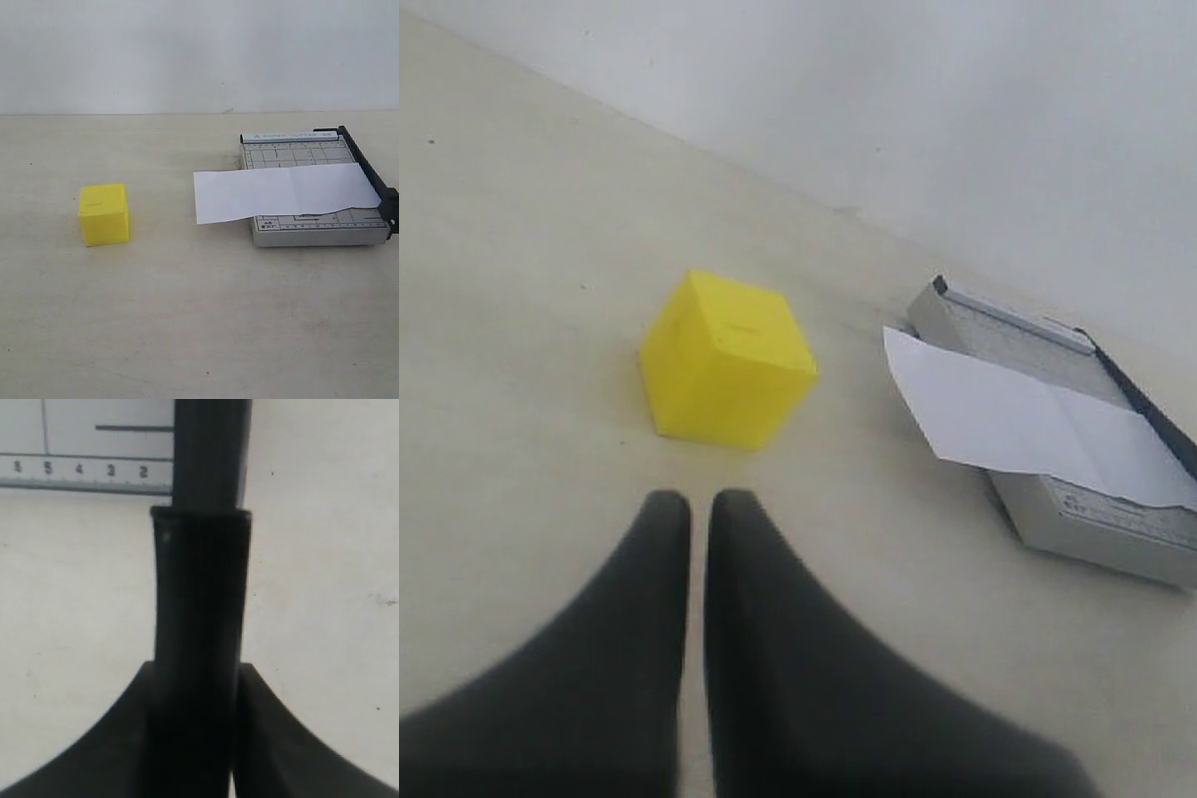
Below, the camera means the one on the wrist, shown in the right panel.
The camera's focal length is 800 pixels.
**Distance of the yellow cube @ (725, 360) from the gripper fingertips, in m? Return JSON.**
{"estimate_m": 0.245}

